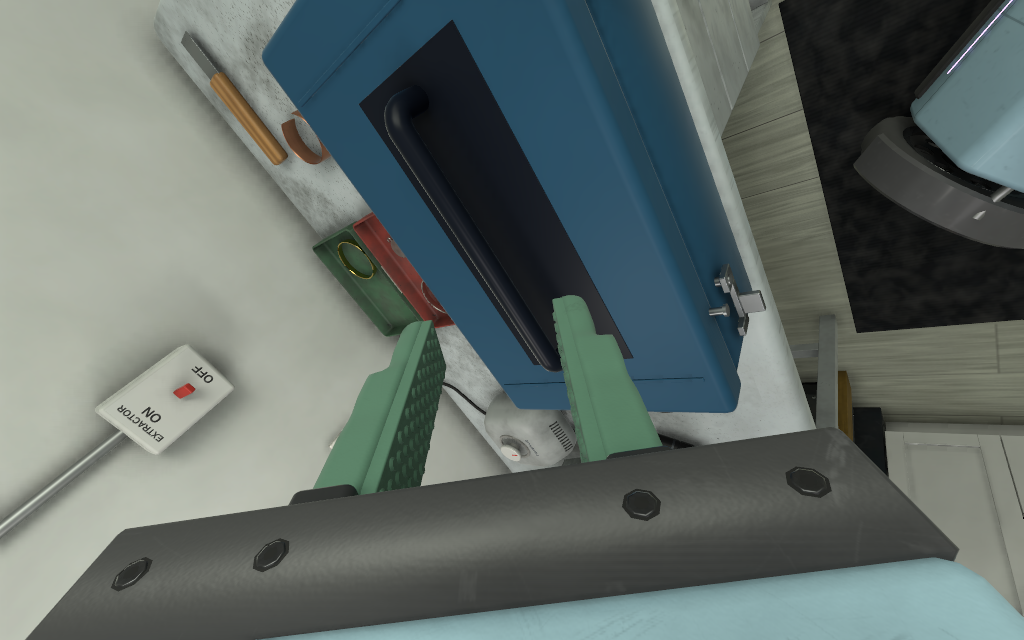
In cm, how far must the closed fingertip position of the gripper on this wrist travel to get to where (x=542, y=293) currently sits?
18.8

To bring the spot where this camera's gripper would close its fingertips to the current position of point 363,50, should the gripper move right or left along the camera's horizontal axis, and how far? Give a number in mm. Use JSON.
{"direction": "left", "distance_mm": 87}

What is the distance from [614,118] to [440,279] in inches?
8.06

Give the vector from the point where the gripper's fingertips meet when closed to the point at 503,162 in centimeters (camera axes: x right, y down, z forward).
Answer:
(0.0, -10.4, 12.4)

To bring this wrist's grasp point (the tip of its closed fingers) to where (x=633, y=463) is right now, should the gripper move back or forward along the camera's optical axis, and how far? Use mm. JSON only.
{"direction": "back", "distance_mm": 90}

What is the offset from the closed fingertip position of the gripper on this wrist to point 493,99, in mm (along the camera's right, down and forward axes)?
(-6, -132, 99)

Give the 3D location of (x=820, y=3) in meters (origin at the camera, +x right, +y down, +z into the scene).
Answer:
(0.641, -0.658, 0.909)

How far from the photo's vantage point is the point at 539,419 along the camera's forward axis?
678 mm

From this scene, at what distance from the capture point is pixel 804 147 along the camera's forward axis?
1.09 metres

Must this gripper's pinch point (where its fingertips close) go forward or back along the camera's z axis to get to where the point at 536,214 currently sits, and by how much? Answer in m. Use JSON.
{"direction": "forward", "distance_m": 0.138}

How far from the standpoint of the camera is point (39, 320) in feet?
1.58

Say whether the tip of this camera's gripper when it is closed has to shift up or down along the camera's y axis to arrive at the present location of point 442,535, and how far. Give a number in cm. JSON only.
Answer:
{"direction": "down", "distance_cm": 2.4}

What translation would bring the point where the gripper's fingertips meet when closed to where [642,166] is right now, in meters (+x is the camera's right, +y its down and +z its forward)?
(0.081, -0.094, 0.101)

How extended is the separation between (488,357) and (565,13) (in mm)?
291

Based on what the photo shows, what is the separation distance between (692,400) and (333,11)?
1.173 feet

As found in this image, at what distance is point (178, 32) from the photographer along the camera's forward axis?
1.806ft

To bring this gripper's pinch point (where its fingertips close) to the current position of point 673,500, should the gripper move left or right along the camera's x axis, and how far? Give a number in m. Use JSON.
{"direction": "right", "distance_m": 0.026}

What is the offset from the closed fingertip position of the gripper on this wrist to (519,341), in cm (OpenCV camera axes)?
(1.2, 1.4, 23.7)

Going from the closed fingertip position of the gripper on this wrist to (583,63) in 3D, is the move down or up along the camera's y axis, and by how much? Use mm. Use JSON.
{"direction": "up", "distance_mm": 134}

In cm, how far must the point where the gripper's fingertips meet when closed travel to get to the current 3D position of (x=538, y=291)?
18.8
